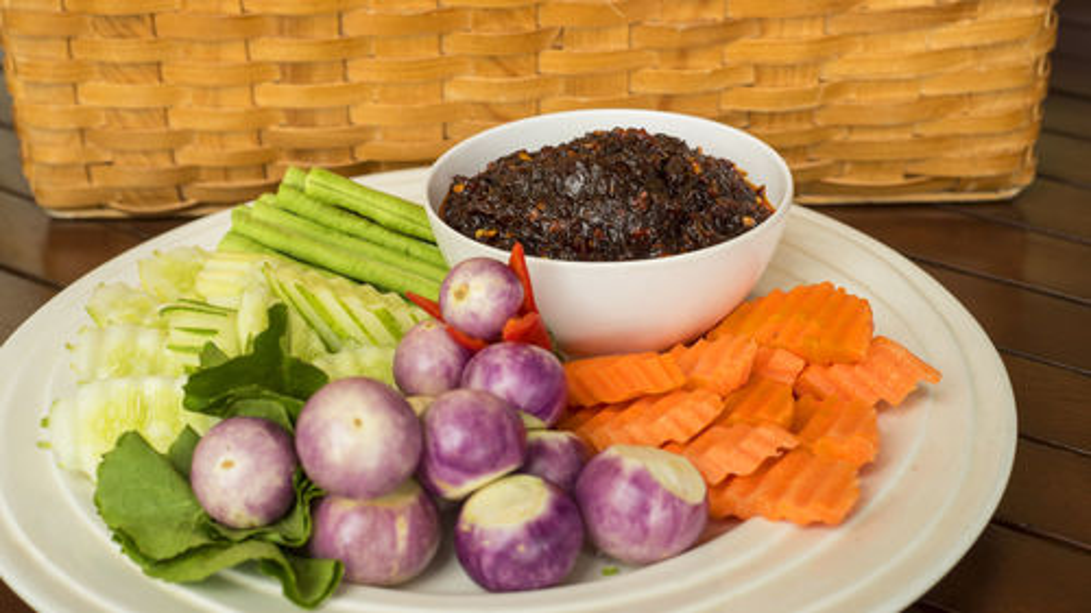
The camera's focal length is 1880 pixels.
[INFO] sensor-to-white ceramic bowl distance: 22.1 inches
[INFO] the white and purple eggplant seen at (642, 502) span across: 1.4 inches
[INFO] width (the long bean seen at (330, 256)): 0.3 inches
[INFO] farther from viewpoint the cucumber slice seen at (116, 417) vs the long bean seen at (330, 256): the long bean
[INFO] range to the green leafy vegetable seen at (193, 533): 19.3 inches
[INFO] the white and purple eggplant seen at (642, 502) z-depth: 19.5 inches
